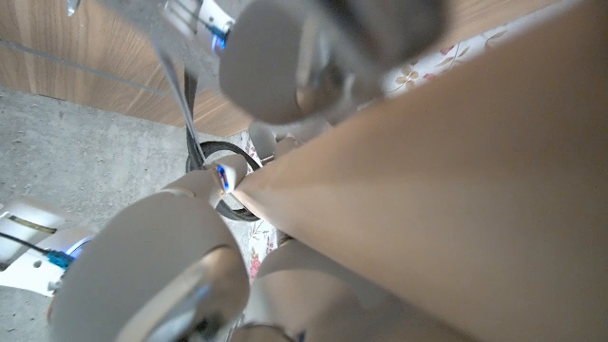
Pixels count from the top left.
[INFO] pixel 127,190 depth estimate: 64.2 centimeters
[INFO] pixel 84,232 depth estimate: 27.5 centimeters
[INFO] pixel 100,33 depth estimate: 34.5 centimeters
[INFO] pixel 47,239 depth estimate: 25.2 centimeters
